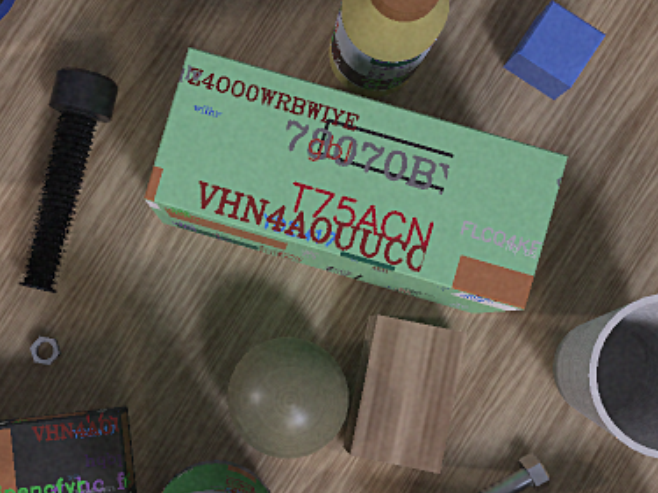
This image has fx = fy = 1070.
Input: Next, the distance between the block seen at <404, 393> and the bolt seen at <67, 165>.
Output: I get 19.2 cm.
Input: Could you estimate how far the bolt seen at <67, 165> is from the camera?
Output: Roughly 50.4 cm.
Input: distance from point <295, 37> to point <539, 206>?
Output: They're about 16.8 cm apart.
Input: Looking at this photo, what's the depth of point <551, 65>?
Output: Depth: 51.9 cm.
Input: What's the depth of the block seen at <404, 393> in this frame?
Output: The camera is 49.6 cm from the block seen at <404, 393>.
